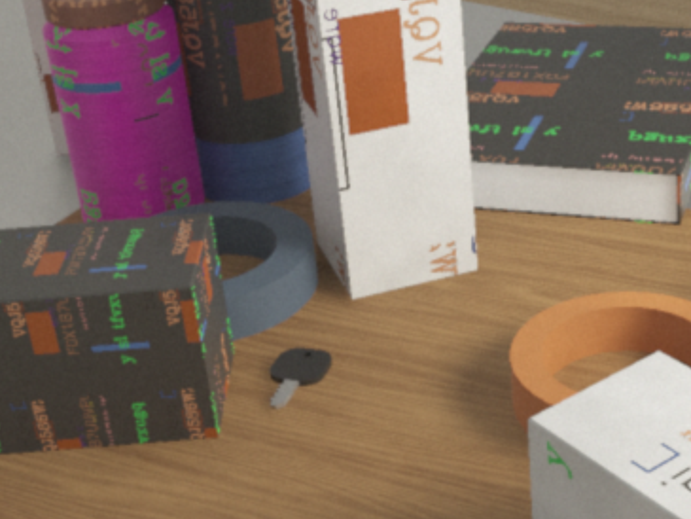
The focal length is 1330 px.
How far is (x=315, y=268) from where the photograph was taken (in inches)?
27.53

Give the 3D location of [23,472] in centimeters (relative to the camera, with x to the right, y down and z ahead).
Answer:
(-13.8, 9.2, 58.4)

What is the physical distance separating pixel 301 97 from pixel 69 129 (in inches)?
5.50

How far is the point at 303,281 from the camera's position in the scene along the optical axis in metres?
0.68

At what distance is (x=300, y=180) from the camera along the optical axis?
31.52 inches

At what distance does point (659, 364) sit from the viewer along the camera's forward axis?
47.1cm

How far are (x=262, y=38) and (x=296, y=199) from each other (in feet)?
0.33

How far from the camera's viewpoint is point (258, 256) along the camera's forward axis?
73.5 cm

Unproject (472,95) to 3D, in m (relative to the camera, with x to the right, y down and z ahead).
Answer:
(0.080, -0.103, 0.833)

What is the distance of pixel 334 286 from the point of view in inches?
27.52

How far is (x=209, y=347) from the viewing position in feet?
1.92

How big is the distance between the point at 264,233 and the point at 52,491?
0.671ft

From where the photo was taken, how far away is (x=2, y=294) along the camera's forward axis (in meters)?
0.56
